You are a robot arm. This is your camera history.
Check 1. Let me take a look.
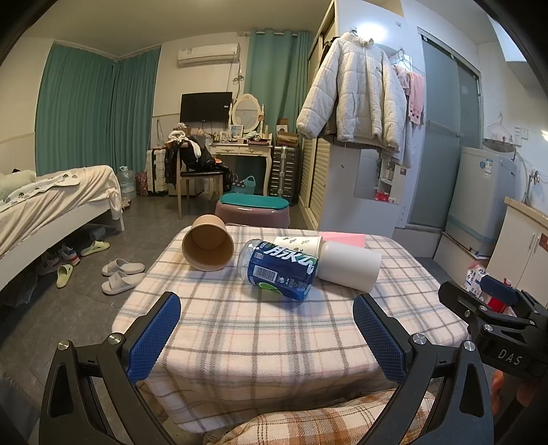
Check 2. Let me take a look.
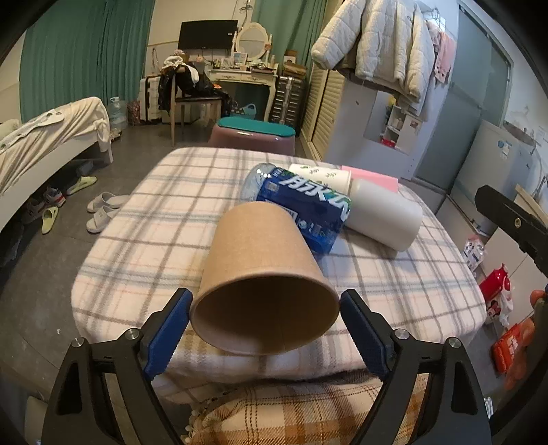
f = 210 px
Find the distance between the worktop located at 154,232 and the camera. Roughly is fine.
0.2 m.
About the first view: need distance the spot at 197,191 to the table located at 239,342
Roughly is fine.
2.7 m.
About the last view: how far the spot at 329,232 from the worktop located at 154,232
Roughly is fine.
0.2 m.
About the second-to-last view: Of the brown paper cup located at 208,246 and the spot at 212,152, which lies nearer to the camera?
The brown paper cup located at 208,246.
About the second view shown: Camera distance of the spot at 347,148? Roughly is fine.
1.2 m.
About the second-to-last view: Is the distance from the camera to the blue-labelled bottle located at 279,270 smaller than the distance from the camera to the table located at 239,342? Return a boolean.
False
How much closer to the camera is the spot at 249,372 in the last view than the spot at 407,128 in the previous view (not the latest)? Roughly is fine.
0.9 m.
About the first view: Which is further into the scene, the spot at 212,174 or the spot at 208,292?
The spot at 212,174.
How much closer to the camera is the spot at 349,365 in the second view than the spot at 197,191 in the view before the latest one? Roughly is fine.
2.6 m.
